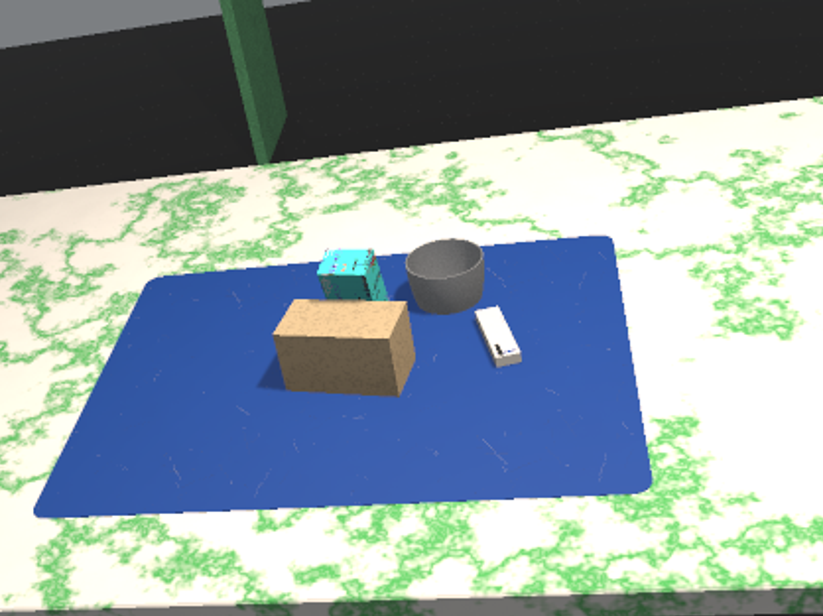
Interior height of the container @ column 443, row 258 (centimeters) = 4.4
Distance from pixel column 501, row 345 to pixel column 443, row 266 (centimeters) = 16.1
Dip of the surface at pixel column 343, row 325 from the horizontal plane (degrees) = 0
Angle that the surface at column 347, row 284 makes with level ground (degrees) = 78
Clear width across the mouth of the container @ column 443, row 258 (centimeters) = 7.6
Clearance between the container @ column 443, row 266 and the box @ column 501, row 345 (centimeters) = 2.1
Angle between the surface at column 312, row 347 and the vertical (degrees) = 1
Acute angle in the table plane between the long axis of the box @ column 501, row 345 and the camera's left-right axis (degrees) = 80
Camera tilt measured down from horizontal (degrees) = 32
